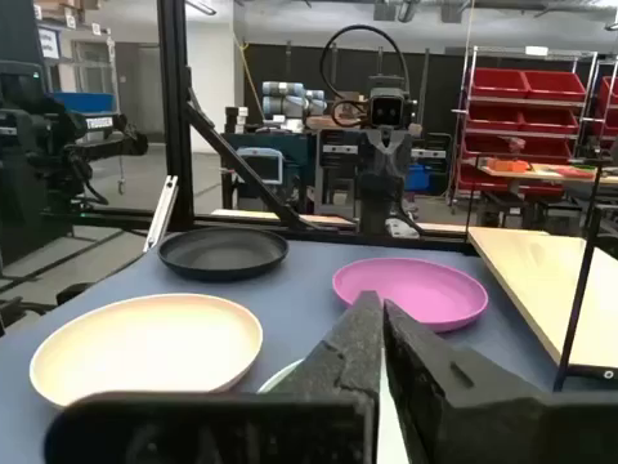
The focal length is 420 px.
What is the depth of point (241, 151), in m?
2.685
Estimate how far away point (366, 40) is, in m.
4.588
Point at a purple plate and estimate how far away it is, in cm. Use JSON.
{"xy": [439, 295], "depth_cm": 54.8}
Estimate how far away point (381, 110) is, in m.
0.587
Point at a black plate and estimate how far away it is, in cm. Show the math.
Pixel: (216, 253)
Endpoints: (159, 254), (285, 254)
Apparent size = 285 - 159 = 126 px
Real size: about 18.7 cm
Distance = focal length * real size / apparent size = 420 * 18.7 / 126 = 62.3 cm
